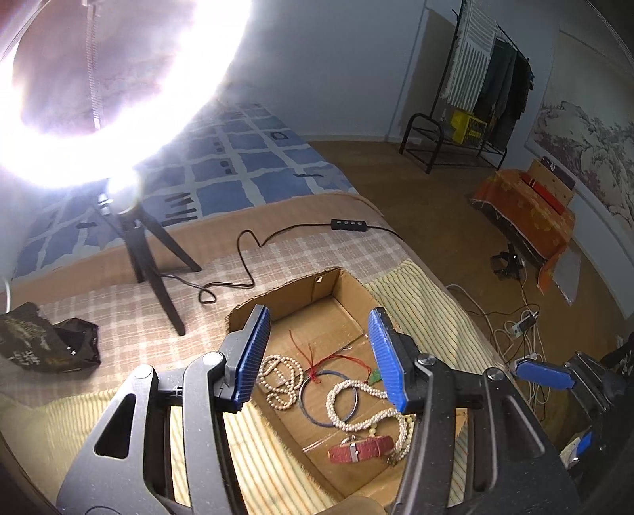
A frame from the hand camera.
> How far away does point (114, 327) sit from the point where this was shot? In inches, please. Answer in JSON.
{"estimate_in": 9.9}
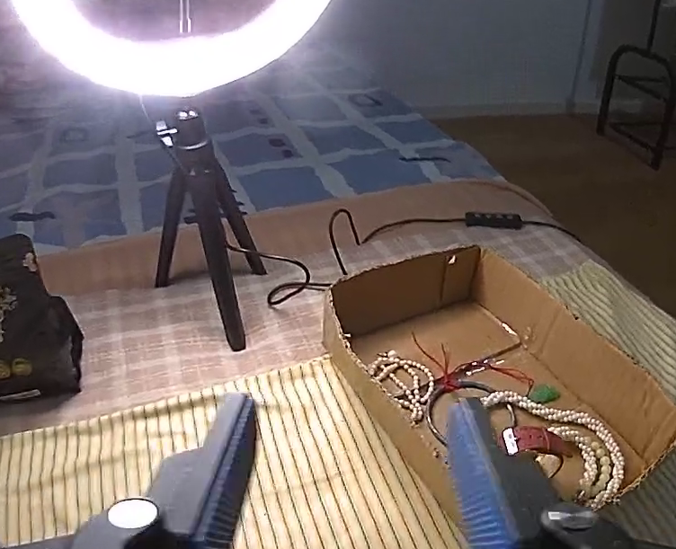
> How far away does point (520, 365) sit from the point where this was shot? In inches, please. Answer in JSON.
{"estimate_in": 18.0}
